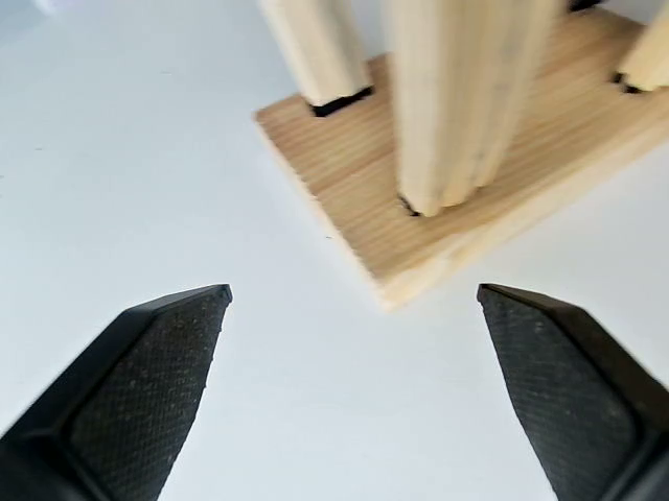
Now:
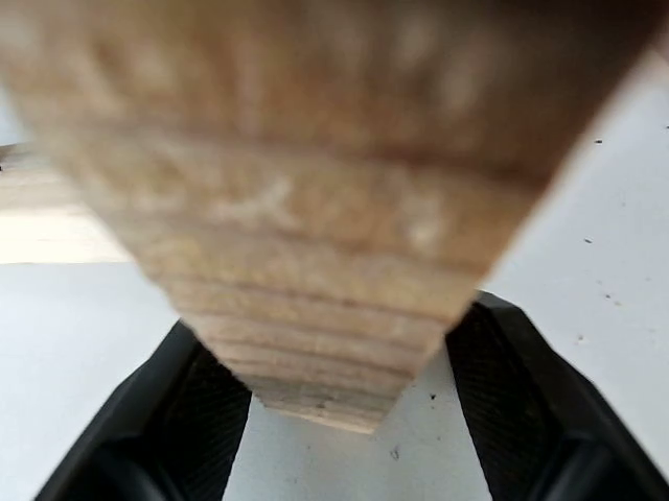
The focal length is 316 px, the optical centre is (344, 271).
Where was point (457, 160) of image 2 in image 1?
out of view
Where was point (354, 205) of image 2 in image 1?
out of view
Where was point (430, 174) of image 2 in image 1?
out of view
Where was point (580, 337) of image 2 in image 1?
out of view
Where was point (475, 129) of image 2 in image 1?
out of view
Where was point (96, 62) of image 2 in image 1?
out of view
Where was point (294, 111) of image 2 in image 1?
out of view
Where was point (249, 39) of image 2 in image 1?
out of view
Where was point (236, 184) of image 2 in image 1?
out of view
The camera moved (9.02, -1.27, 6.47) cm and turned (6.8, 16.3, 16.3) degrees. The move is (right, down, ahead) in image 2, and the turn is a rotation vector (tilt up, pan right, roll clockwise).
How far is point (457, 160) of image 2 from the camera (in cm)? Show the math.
Same point in image 1: out of view, so can't triangulate
Estimated depth ≈ 2.6 cm
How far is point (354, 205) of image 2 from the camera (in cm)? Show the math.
Same point in image 1: out of view, so can't triangulate
Estimated depth ≈ 2.9 cm
